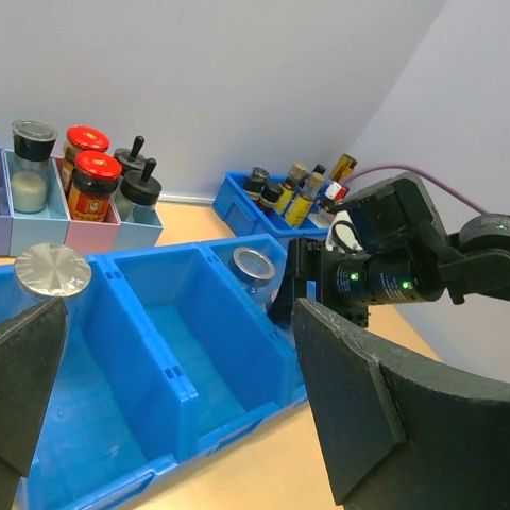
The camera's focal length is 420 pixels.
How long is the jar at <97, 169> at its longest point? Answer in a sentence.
The length of the jar at <97, 169> is about 9.8 cm.
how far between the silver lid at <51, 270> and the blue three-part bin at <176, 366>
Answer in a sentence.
The blue three-part bin at <176, 366> lies at a distance from the silver lid at <51, 270> of about 14.9 cm.
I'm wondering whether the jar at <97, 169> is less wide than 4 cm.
No.
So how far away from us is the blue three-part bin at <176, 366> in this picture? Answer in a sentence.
The depth of the blue three-part bin at <176, 366> is 40.5 cm.
